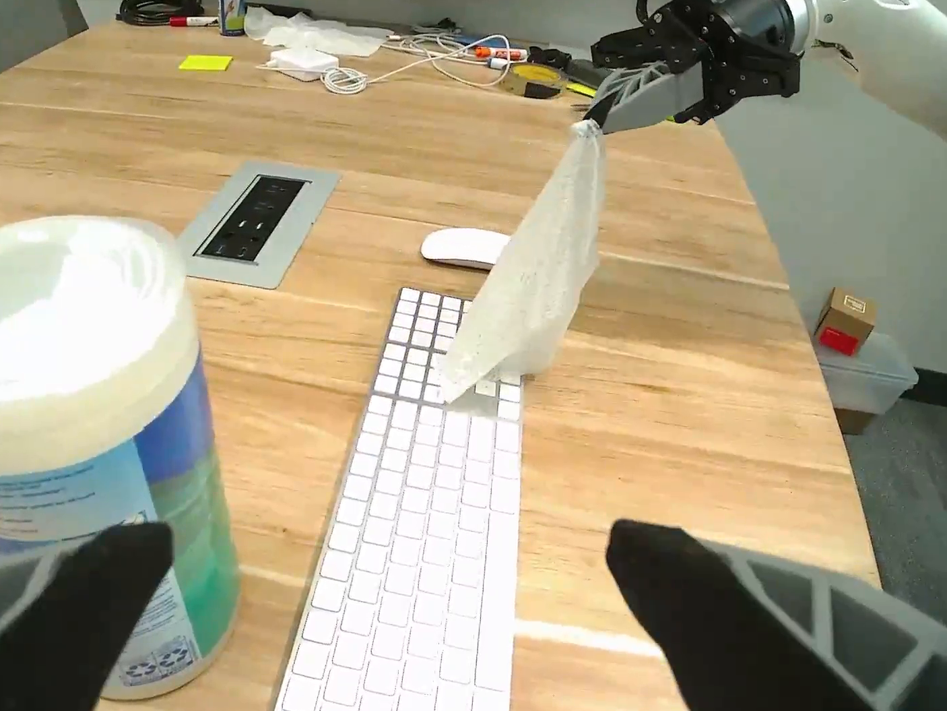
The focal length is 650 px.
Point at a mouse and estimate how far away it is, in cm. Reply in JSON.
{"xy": [470, 249], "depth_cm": 63.2}
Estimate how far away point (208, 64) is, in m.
1.055
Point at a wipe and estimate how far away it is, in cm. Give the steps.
Position in the image: (518, 318)
Edges: (502, 252), (579, 297)
Apparent size = √((579 - 502)² + (297 - 252)²) = 89 px
Physical size ≈ 6.1 cm
Depth = focal length × physical size / apparent size = 650 × 6.1 / 89 = 44.6 cm
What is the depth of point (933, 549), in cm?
134.6
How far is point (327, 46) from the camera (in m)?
1.152
